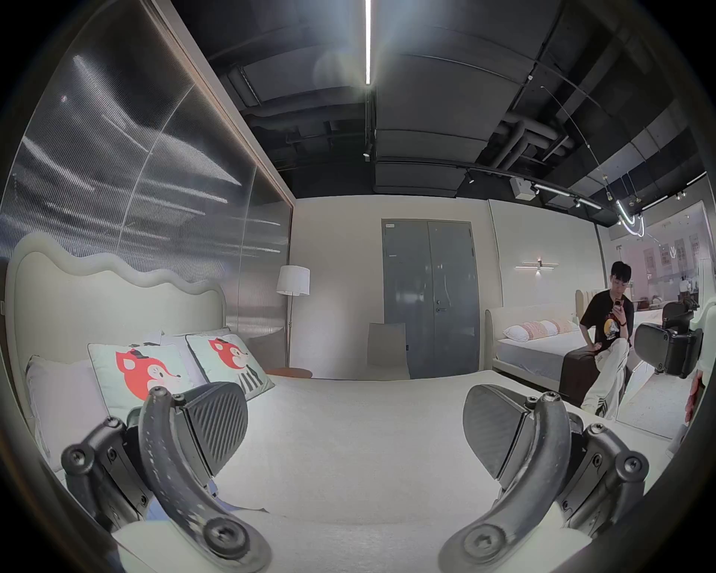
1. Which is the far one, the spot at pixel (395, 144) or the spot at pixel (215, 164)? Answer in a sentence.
I think the spot at pixel (395, 144).
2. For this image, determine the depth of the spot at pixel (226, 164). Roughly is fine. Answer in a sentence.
I'd estimate 5 feet.
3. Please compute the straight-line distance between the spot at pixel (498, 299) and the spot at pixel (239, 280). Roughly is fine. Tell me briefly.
Looks like 11 feet.
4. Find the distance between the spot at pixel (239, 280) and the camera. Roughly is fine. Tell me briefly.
Roughly 6 feet from the viewpoint.
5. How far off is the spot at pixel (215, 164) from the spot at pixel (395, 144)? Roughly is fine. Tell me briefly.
Somewhere around 6 feet.
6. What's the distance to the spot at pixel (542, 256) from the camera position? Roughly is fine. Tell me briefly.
About 9 feet from the camera.
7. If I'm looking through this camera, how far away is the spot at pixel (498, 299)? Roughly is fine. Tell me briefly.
9 feet.
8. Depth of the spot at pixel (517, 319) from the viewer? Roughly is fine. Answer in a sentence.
It's about 8 feet away.
